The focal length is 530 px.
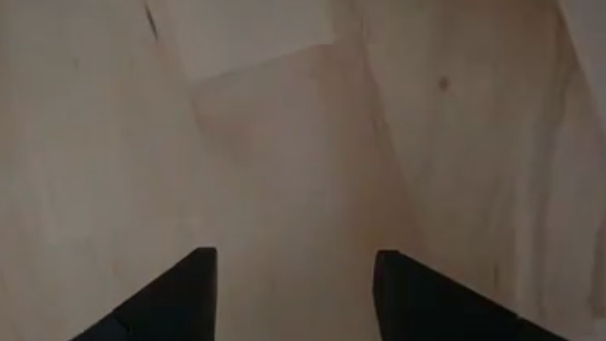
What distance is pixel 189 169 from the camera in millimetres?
132

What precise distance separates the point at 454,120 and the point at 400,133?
1.3 centimetres

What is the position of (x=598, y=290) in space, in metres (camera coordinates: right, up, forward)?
(0.065, -0.027, 0.121)

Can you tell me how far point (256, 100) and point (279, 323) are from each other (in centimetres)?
5.5

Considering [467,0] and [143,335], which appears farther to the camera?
[467,0]

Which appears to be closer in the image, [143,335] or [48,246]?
[143,335]

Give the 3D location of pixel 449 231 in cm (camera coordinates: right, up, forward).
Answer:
(3.3, -1.4, 12.5)

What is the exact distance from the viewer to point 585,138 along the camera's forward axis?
126mm

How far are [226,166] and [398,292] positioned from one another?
5.7 cm

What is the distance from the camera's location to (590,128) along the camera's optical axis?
0.13 metres

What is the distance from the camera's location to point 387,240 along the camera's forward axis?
4.96 inches

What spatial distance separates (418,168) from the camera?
12.8cm

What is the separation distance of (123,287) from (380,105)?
0.255 feet

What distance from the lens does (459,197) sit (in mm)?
126

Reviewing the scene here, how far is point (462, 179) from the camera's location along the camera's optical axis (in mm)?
127

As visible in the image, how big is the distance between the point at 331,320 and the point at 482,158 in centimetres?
5.2

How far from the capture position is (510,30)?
13.1 centimetres

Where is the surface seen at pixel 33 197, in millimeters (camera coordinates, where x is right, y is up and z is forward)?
(-71, -7, 134)

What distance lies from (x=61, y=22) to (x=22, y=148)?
3.6 centimetres

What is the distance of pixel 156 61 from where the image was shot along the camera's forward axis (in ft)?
0.45
